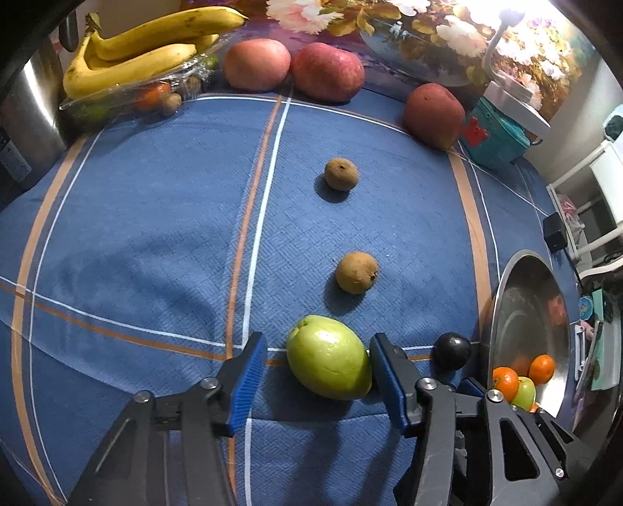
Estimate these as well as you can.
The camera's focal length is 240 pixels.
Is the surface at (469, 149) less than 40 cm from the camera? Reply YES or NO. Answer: YES
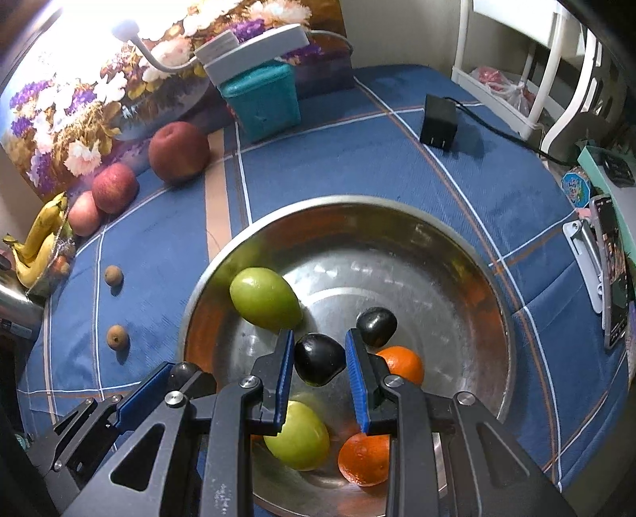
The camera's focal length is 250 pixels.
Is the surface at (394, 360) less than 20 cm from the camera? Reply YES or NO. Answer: YES
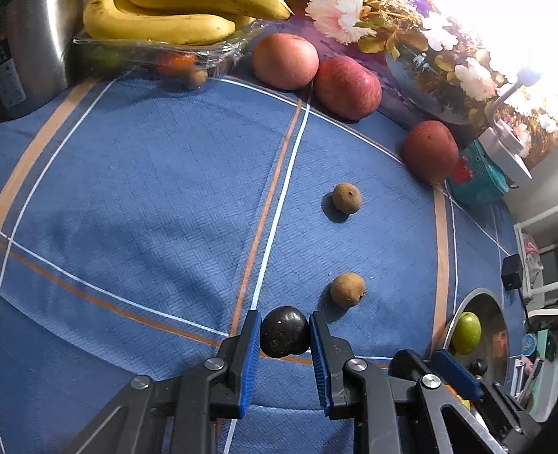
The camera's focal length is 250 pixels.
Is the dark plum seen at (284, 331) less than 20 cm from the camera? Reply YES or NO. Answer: YES
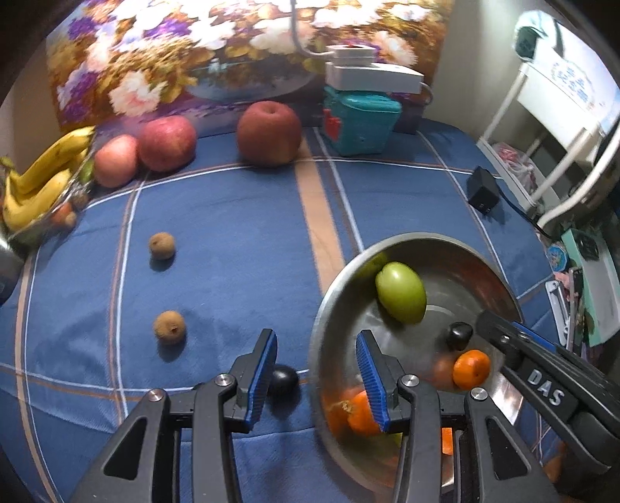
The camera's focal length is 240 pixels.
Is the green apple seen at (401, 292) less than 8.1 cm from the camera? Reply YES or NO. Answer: NO
